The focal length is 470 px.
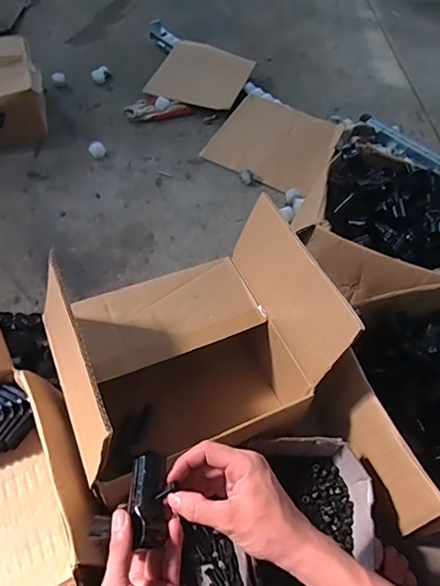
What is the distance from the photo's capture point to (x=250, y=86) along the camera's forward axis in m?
1.289

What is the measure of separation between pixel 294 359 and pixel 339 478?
184 millimetres

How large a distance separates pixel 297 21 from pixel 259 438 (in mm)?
1548

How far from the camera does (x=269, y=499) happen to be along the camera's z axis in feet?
1.326

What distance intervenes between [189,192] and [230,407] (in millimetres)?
537

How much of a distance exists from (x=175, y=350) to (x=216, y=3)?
151.6cm

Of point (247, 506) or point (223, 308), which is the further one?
point (223, 308)

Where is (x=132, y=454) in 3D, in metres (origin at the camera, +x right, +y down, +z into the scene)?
(-0.128, 0.238, 0.690)

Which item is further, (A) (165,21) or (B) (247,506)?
(A) (165,21)

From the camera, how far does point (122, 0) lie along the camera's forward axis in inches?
65.17

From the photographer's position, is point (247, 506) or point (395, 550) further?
point (395, 550)

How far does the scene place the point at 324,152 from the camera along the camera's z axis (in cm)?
114.2

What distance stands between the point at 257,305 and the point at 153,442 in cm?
26.3

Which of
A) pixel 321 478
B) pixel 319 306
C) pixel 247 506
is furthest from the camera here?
pixel 321 478

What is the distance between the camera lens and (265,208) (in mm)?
681

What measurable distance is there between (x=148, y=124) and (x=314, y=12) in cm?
89.4

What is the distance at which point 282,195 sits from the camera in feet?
3.601

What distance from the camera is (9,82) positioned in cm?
108.5

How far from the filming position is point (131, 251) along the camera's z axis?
956 mm

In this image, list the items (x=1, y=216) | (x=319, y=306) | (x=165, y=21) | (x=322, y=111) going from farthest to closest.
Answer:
1. (x=165, y=21)
2. (x=322, y=111)
3. (x=1, y=216)
4. (x=319, y=306)

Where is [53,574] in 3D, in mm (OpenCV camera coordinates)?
(-193, 327, 544)

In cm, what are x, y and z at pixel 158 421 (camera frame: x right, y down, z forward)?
(-9.5, 19.9, 72.6)

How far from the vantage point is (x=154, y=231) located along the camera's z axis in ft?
3.294
